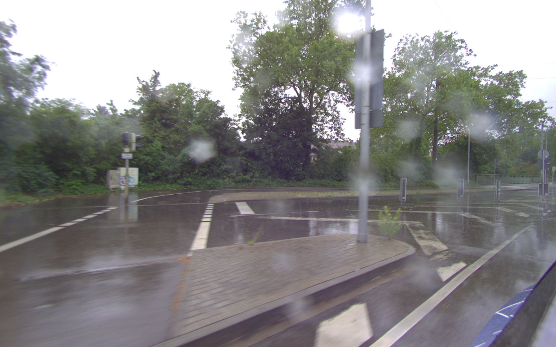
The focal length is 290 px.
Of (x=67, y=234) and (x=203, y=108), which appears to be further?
(x=203, y=108)

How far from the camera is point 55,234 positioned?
15.3 meters

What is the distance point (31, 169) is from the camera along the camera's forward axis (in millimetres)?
12823

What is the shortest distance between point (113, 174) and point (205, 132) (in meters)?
6.47

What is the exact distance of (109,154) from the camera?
18.1m

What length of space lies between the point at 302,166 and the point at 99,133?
49.1 feet

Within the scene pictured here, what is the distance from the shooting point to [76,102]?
50.9 ft

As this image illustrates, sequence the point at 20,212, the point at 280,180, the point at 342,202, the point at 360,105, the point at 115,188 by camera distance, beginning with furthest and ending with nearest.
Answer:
the point at 342,202, the point at 280,180, the point at 115,188, the point at 20,212, the point at 360,105

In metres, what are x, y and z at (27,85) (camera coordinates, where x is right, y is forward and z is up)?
(-10.49, 12.20, 3.48)

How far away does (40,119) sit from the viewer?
13106mm

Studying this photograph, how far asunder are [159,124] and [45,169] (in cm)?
811

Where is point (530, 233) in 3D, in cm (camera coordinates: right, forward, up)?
(651, 730, -155)

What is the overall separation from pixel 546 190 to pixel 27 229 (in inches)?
1146

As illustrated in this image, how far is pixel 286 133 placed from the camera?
87.2ft

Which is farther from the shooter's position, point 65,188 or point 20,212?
point 65,188

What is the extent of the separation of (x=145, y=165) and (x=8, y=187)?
7115mm

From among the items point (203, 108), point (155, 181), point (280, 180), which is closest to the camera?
point (155, 181)

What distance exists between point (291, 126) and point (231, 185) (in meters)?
6.46

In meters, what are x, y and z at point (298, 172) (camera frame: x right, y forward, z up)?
(2.10, 24.50, -0.16)

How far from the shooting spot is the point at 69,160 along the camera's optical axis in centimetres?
1553

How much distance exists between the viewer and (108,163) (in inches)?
679

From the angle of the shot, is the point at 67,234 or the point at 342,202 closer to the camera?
the point at 67,234

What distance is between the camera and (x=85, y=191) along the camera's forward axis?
1552 cm
